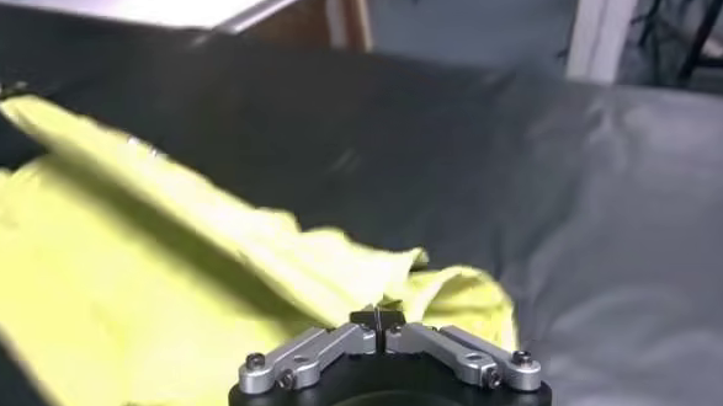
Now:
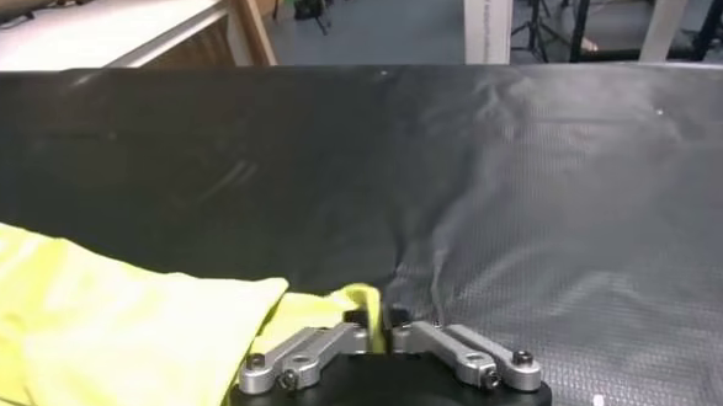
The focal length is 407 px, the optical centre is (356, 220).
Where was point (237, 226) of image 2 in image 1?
[342, 215]
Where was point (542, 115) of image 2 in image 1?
[659, 150]
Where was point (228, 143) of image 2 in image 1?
[335, 128]
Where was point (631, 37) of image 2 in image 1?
out of view
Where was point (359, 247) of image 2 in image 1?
[457, 258]
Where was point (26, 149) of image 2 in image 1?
[151, 105]
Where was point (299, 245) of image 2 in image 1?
[401, 245]
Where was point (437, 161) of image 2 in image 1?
[542, 183]
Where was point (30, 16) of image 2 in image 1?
out of view
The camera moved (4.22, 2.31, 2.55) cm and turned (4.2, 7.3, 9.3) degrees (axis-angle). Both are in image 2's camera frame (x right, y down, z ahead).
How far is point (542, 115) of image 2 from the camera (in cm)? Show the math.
In image 1: (659, 150)
Lens distortion: small
With the camera's turn undone = (659, 150) rotated by (-4.2, -7.3, -9.3) degrees = (571, 145)
Shift in y = 145 − 115 = 30 px
Pixels from centre = 145 − 220 = -75 px
Depth = (focal length × move down − pixels from centre × move ahead) ÷ shift = (407 × 2.31 − (-75) × 2.55) ÷ 30 = (940.17 − (-191.25)) ÷ 30 = 1131.42 ÷ 30 = 37.7 cm
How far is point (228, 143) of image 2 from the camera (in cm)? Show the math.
In image 1: (335, 128)
Lens distortion: small
With the camera's turn undone = (335, 128) rotated by (-4.2, -7.3, -9.3) degrees = (271, 166)
Shift in x = 271 − 228 = 43 px
Pixels from centre = 271 − 356 = -85 px
Depth = (focal length × move right − pixels from centre × move ahead) ÷ shift = (407 × 4.22 − (-85) × 2.55) ÷ 43 = (1717.54 − (-216.75)) ÷ 43 = 1934.29 ÷ 43 = 45.0 cm
